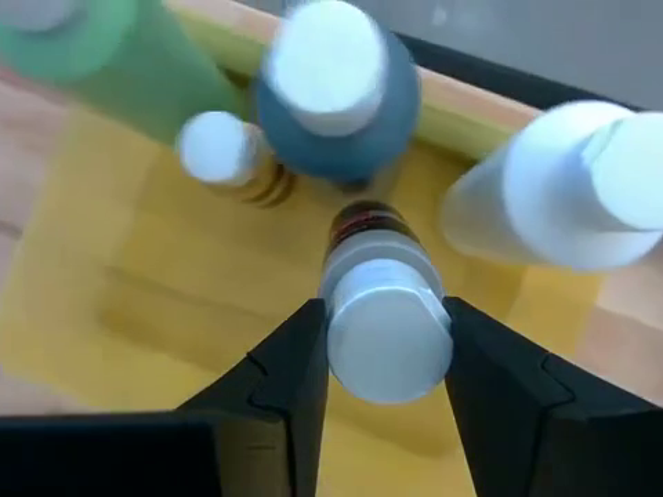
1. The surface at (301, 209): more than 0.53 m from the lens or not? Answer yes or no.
No.
